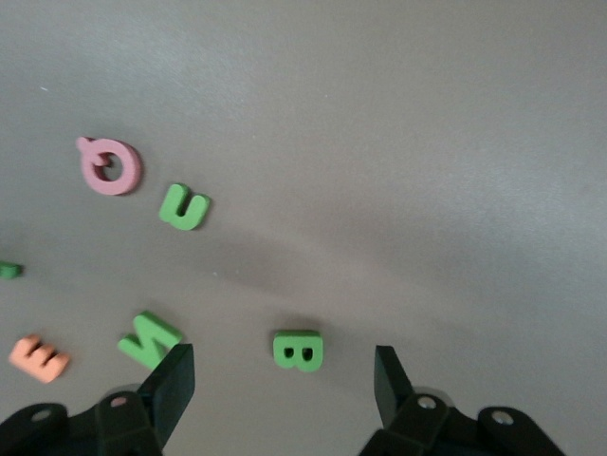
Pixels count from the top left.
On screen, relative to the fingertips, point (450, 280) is higher.
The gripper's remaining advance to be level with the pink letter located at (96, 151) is 5.7cm.
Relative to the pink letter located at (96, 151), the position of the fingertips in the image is lower.
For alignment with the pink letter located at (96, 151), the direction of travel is left.
